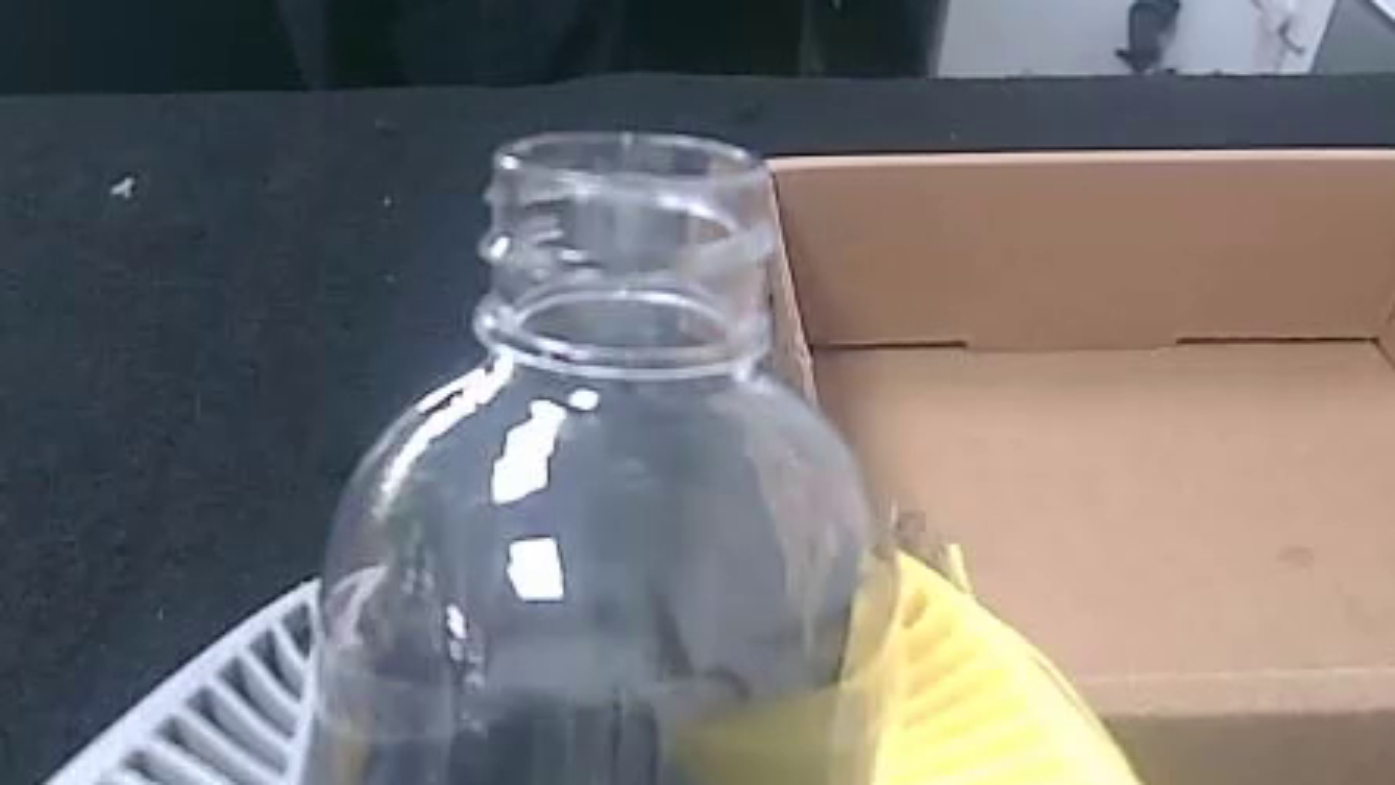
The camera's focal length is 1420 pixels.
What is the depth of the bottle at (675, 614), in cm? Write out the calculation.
Physical size ≈ 4.0 cm
Edges: (323, 614), (889, 614)
Apparent size = 889 - 323 = 566 px
Depth = focal length × physical size / apparent size = 1420 × 4.0 / 566 = 10.0 cm
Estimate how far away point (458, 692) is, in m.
0.09
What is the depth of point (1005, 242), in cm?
43.9
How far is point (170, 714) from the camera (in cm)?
10.0
